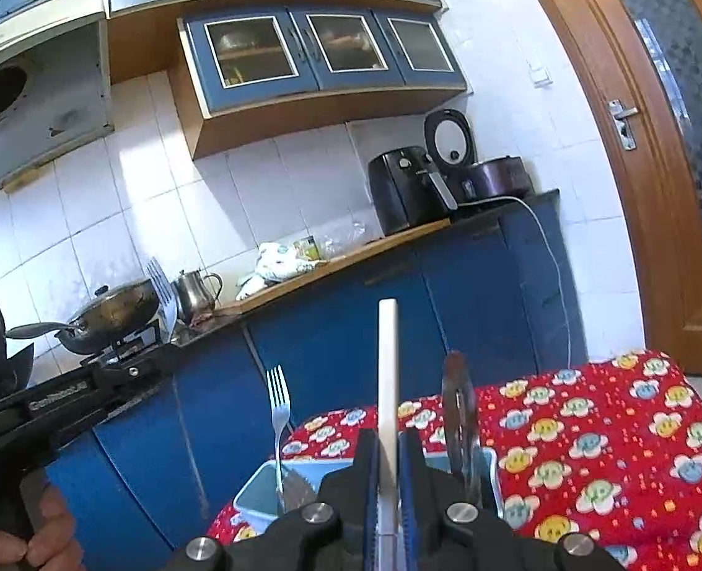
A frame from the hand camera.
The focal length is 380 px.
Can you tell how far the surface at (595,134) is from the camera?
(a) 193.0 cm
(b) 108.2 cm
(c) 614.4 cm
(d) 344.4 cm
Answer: (b) 108.2 cm
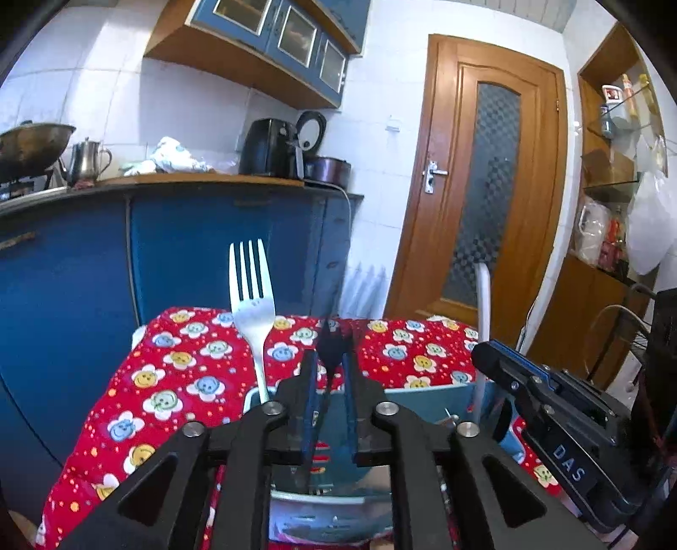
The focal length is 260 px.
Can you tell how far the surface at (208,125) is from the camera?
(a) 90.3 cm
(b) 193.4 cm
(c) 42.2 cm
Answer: (a) 90.3 cm
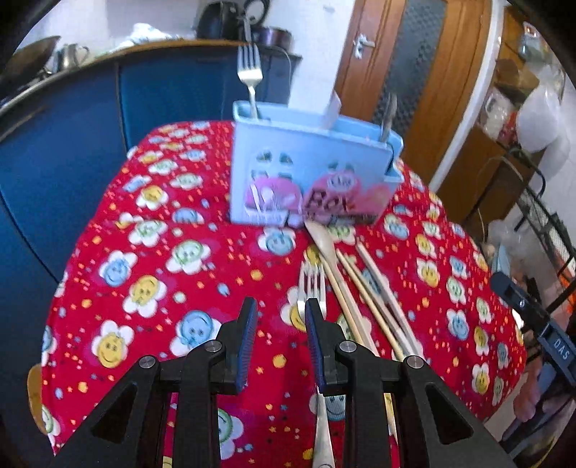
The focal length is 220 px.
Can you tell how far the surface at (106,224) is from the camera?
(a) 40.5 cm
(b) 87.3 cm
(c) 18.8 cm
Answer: (c) 18.8 cm
